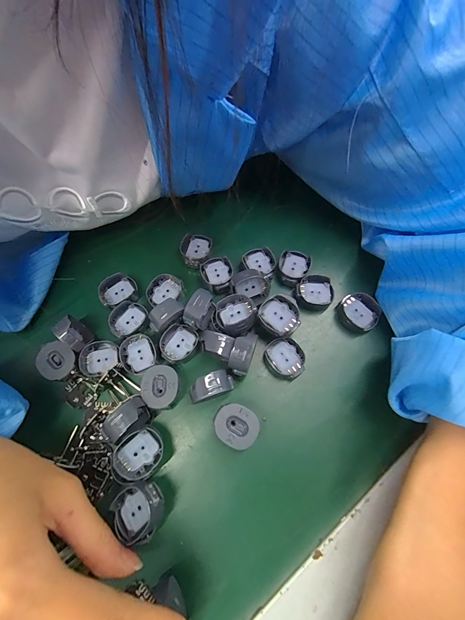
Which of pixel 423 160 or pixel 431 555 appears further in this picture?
pixel 423 160

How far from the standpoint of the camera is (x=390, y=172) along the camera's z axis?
6.92 inches

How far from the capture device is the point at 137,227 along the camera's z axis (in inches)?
10.36

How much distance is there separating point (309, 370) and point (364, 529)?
9.6cm

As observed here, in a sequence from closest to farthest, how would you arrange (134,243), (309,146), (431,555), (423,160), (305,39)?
(431,555), (305,39), (423,160), (309,146), (134,243)

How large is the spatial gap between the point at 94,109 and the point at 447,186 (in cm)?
20.7

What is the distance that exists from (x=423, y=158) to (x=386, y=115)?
0.119ft

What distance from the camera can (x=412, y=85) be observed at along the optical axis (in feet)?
0.458

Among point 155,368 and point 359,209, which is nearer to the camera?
point 155,368

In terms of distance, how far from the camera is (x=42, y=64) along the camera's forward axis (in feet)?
0.404

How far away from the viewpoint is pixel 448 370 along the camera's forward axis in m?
0.128

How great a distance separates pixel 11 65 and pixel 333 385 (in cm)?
24.2

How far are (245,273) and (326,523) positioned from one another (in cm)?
16.6

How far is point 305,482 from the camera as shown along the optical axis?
177 millimetres

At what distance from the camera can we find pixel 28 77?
0.413 ft

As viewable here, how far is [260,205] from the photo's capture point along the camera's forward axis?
0.836ft

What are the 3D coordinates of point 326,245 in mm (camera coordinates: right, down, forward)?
(80, -55, 237)

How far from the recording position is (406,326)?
7.20 inches

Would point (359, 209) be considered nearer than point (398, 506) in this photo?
No

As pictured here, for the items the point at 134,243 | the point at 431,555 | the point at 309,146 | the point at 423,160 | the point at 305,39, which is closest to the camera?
the point at 431,555

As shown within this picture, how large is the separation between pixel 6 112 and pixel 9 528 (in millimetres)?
187

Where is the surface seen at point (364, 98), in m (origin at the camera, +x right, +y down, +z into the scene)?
(0.071, -0.114, 0.151)

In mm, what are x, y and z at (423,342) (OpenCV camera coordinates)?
(100, 17, 146)
